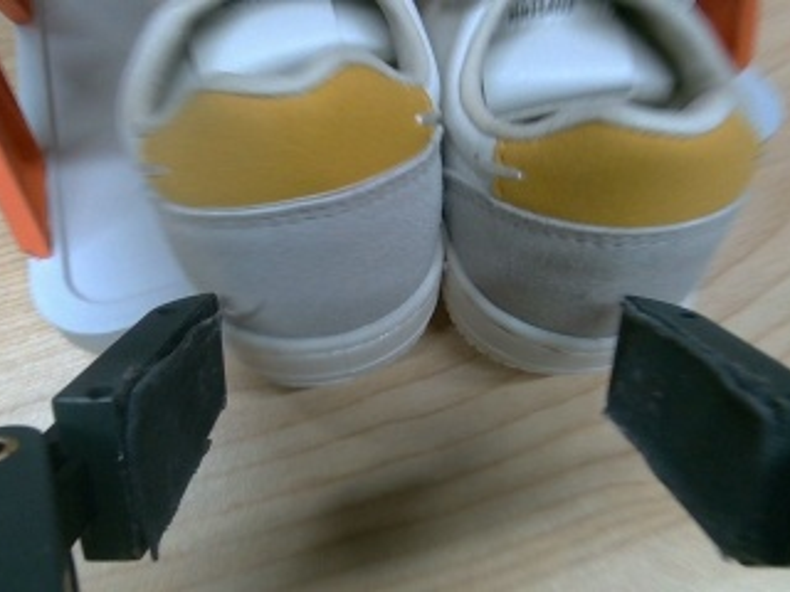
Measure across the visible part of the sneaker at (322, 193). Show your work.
Real size ~ 5.4 cm
Edges: (151, 193), (440, 193)
Size in pixels = 440 - 151 = 289 px
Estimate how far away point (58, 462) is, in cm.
6.4
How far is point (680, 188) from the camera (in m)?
0.084
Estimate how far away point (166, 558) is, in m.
0.123
